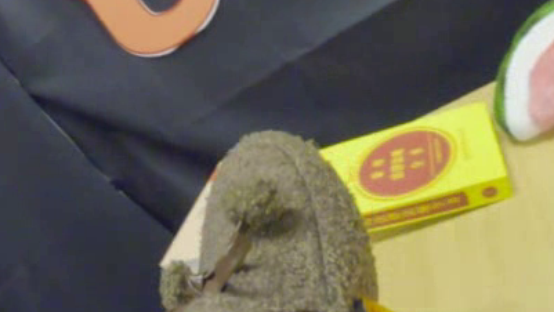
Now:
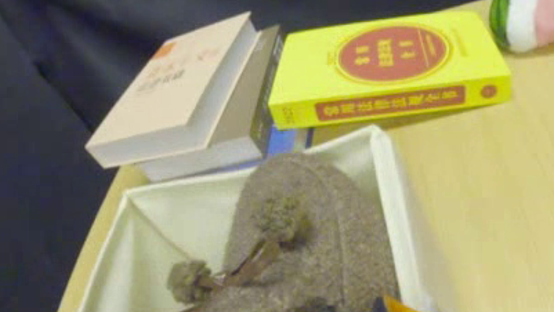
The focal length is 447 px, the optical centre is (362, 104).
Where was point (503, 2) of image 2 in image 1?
[501, 94]
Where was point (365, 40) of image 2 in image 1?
[381, 152]
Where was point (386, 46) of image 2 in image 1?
[398, 156]
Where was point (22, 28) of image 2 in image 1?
[94, 150]
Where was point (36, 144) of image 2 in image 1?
[126, 248]
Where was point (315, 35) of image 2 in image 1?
[341, 149]
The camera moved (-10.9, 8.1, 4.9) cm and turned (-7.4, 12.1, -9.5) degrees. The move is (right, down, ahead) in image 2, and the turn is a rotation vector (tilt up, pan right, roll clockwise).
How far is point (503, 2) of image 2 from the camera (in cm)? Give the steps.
Match in image 1: (501, 94)
Lens distortion: too large to triangulate
Depth ≈ 53.3 cm
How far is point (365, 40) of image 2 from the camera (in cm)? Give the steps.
Match in image 1: (381, 152)
Lens distortion: too large to triangulate
Depth ≈ 56.1 cm
